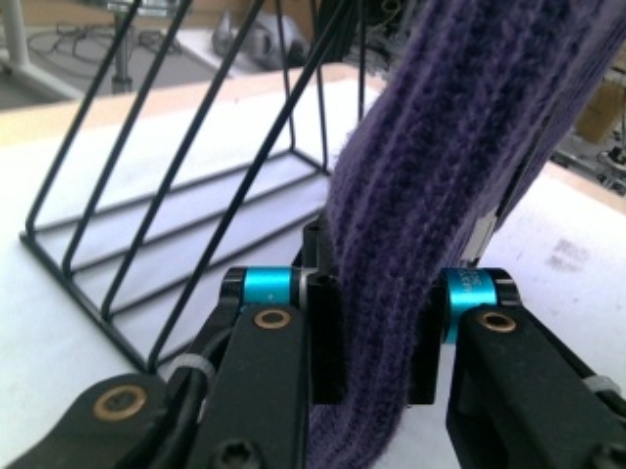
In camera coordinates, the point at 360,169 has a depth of 8.3 centimeters.
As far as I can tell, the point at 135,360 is 16.4 centimeters from the camera.
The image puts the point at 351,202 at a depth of 8.6 centimeters.
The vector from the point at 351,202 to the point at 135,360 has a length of 12.2 centimeters.
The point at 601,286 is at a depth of 29.0 centimeters.
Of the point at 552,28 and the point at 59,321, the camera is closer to the point at 552,28.
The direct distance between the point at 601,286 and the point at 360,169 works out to 28.5 centimeters.
